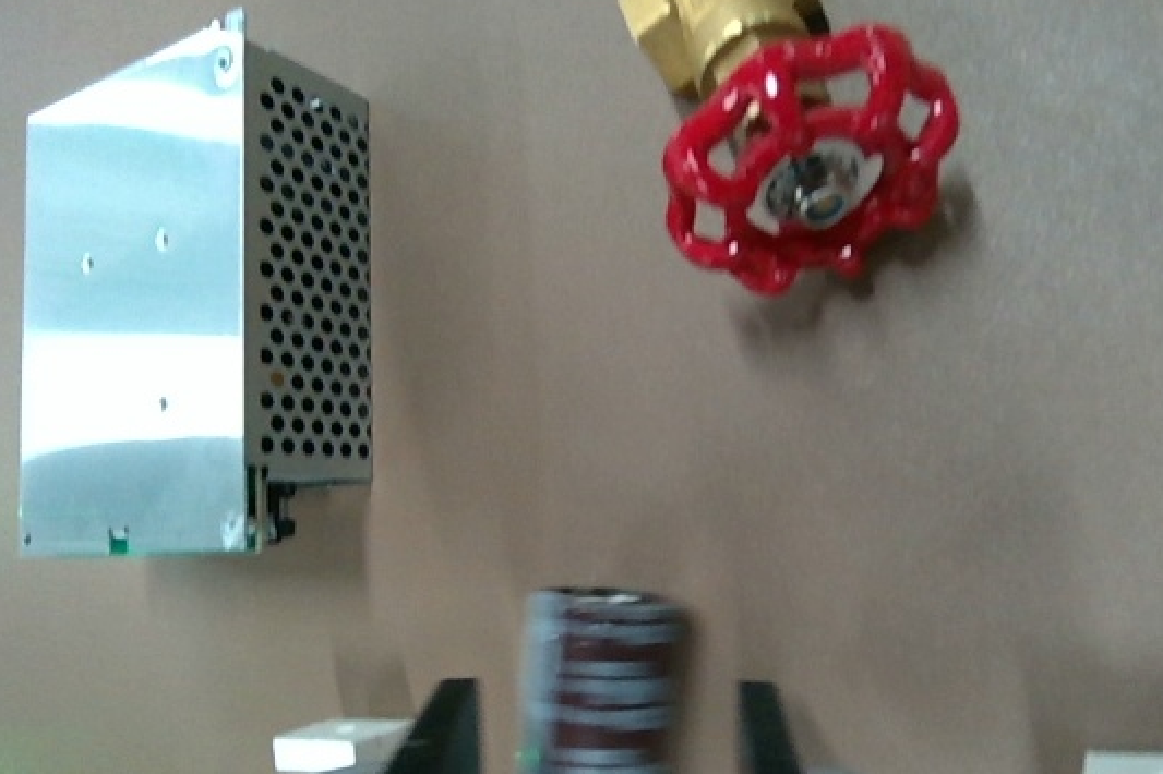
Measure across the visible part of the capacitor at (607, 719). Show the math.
True span ≈ 3.3 cm
Endpoints: (522, 713), (677, 725)
Apparent span = √((677 − 522)² + (725 − 713)²) = 155 px
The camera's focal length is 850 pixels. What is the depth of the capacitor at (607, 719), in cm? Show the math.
Depth = focal length × true span ÷ apparent span = 850 × 3.3 ÷ 155 = 18.1 cm
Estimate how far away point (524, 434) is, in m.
0.20
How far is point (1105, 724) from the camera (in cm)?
14.3
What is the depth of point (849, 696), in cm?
16.3
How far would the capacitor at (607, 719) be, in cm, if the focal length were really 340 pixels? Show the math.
Depth = focal length × true span ÷ apparent span = 340 × 3.3 ÷ 155 = 7.2 cm
